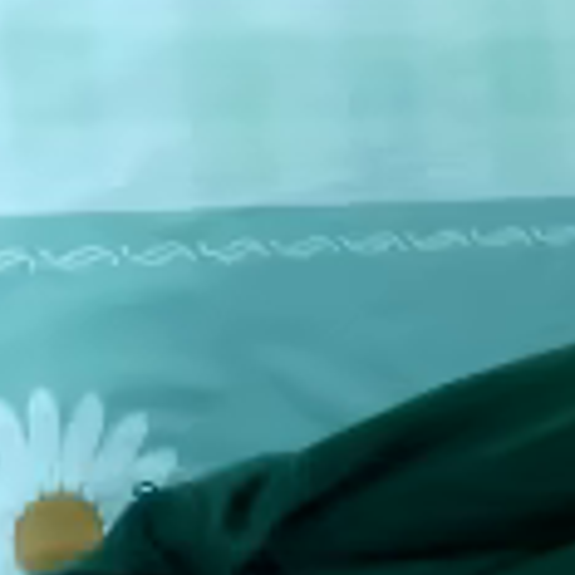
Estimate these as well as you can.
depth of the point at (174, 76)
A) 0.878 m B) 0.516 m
B)
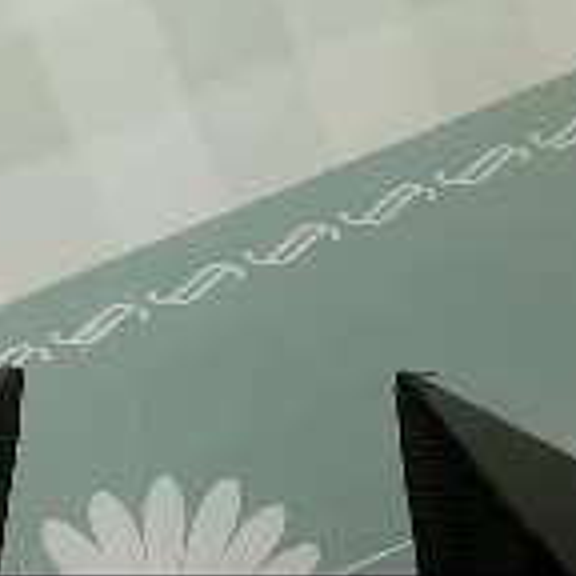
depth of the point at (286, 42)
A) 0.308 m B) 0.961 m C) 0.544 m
A)
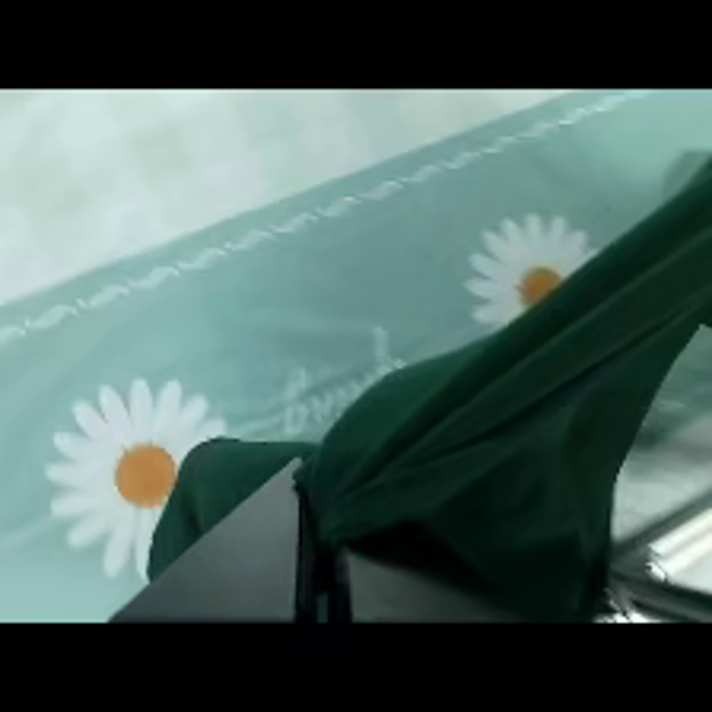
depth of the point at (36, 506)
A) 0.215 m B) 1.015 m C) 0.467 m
C)
